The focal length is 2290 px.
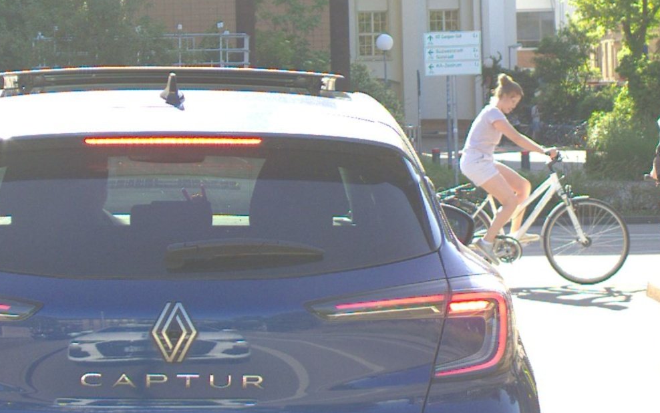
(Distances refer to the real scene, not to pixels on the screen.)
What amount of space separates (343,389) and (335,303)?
190 millimetres

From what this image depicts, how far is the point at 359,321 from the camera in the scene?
16.2 ft

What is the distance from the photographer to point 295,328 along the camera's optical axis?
491cm

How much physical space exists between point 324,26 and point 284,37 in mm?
2970

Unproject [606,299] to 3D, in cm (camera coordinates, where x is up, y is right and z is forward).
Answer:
(-70, 210, 1750)

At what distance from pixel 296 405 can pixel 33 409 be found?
565 millimetres

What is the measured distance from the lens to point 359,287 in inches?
194

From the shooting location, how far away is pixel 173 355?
4.79 m

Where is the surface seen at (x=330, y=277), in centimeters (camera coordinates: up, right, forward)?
(-15, 0, 495)

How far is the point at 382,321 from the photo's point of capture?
4.95 m

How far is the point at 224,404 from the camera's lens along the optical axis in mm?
4847

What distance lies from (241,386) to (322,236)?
420 millimetres

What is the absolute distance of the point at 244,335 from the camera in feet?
16.0

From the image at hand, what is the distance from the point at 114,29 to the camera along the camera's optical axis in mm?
40968

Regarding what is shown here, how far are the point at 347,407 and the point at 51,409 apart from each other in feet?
2.06

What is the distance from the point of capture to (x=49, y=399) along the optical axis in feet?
16.0

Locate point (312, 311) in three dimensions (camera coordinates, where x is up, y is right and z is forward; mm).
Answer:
(-226, -38, 4962)
